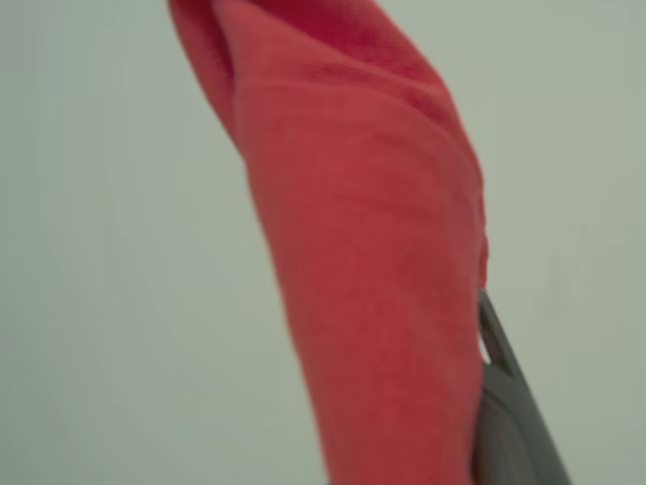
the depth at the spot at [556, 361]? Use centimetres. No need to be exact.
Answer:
Somewhere near 42 cm.
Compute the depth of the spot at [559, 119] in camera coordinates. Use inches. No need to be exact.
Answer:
Roughly 17 in from the viewpoint.
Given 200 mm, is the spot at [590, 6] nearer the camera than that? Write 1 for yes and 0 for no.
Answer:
0
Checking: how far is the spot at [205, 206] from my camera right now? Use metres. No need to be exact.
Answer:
0.51 m from the camera.
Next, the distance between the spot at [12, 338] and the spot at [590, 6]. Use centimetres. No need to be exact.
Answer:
Approximately 65 cm.
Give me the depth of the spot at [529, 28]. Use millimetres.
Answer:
433 mm, roughly.
